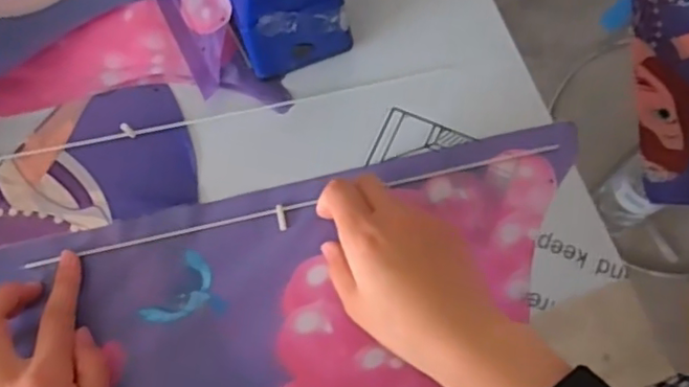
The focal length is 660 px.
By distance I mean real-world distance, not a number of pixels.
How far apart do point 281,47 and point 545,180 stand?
0.19 m

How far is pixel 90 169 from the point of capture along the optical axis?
0.45 meters

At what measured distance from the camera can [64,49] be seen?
0.47 metres

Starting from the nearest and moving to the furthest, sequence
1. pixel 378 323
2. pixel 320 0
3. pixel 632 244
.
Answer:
pixel 378 323 → pixel 320 0 → pixel 632 244

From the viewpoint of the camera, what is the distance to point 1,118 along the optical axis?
461 millimetres

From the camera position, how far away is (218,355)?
41.1 cm

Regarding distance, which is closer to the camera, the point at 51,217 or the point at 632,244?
the point at 51,217

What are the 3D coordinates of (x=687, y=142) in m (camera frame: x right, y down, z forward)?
(0.310, -0.046, 0.595)

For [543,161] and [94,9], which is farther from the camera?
[94,9]

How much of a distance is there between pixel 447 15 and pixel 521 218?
0.15 metres

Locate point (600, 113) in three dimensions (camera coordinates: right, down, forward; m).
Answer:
(0.350, -0.110, 0.902)

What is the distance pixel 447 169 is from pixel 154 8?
0.787 ft

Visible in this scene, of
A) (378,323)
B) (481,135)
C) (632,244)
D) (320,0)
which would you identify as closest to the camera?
(378,323)

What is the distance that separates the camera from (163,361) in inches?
16.24

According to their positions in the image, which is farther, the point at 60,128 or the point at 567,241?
the point at 60,128

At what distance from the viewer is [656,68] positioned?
1.882 ft

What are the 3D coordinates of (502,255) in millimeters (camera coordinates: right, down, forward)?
(99, 39, 416)

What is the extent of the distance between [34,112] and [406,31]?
26.8cm

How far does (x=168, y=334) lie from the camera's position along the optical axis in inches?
16.43

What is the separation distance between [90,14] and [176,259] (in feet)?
0.64

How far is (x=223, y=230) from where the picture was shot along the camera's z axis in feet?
1.43

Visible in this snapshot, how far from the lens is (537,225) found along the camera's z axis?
1.384ft

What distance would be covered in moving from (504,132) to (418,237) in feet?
0.40
